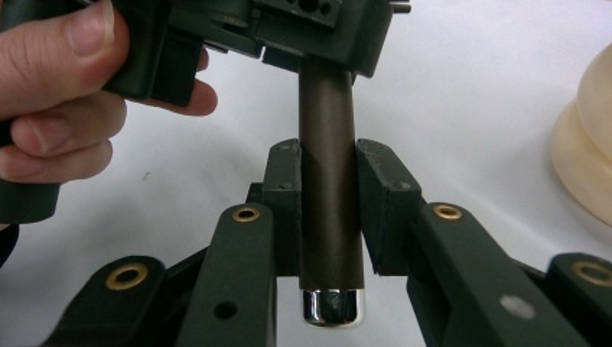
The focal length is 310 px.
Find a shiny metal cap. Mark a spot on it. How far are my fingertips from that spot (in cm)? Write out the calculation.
Where the fingertips would meet: at (330, 197), depth ≈ 11.2 cm
Shiny metal cap: at (334, 307), depth ≈ 8.6 cm
Forward = object depth − fingertip depth = 8.6 − 11.2 = -2.6 cm
Right of the fingertips ≈ -0.1 cm
Down from the fingertips ≈ 2.8 cm
Total distance = √(forward² + right² + down²) = √((-2.6)² + (-0.1)² + 2.8²) = 3.8 cm
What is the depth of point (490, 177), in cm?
18.5
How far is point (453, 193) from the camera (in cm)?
18.4
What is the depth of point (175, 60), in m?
0.135
